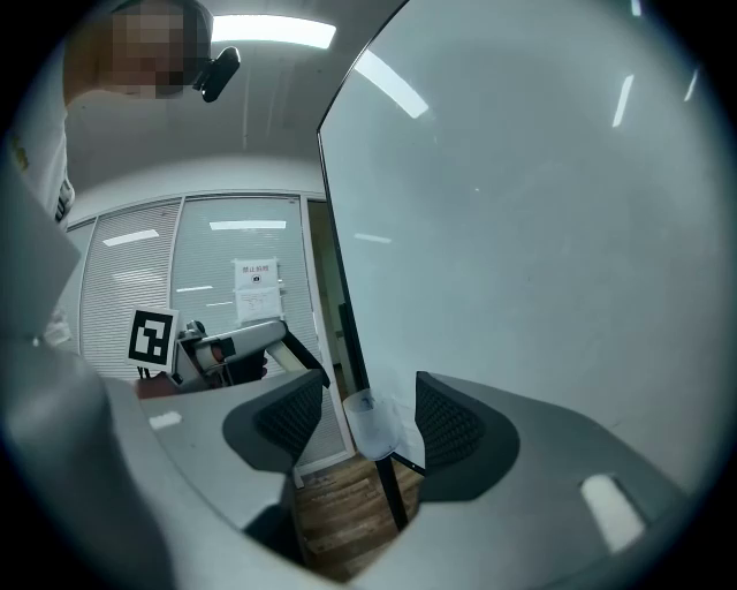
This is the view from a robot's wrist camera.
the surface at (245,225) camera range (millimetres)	1205
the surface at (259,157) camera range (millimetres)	1361
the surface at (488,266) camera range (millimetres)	135
